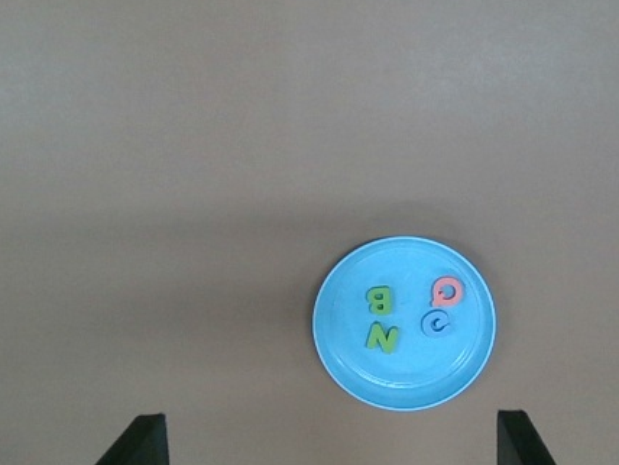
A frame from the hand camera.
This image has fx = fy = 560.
the blue plate depth from viewpoint: 63.3 cm
breadth of the blue plate: 19.8 cm
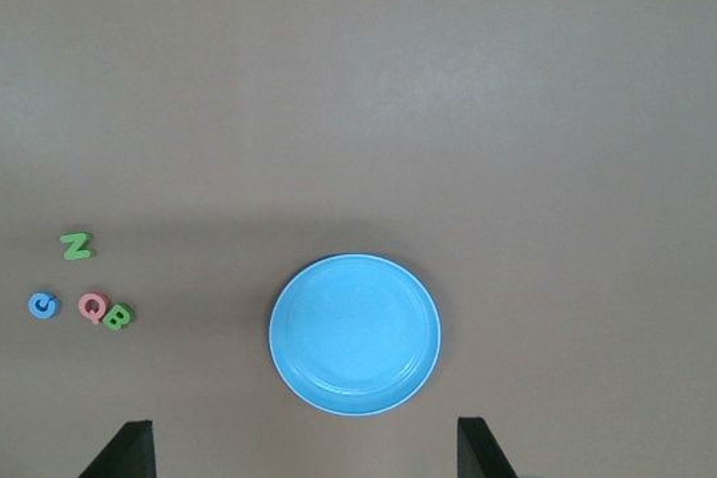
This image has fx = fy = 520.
the blue plate depth from viewpoint: 61.6 cm
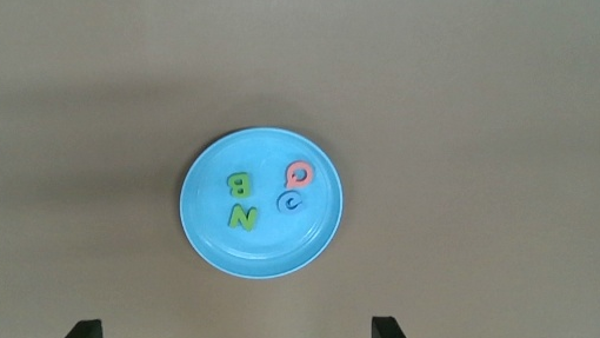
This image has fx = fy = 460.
the blue plate depth from viewpoint: 59.2 cm
